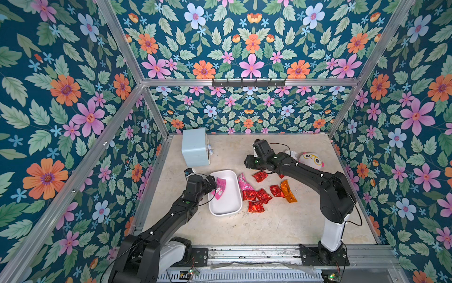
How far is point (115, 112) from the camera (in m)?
0.781
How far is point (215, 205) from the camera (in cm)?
90.3
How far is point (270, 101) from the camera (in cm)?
106.9
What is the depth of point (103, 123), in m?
0.724
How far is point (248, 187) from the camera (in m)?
0.932
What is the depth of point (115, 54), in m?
0.782
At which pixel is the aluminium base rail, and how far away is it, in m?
(228, 263), 0.734 m
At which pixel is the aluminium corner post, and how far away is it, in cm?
(370, 70), 88.4 cm
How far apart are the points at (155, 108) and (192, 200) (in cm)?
69.7
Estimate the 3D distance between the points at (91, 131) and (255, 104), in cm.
82.0
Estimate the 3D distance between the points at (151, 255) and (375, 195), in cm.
100.7
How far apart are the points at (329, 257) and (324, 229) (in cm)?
14.3
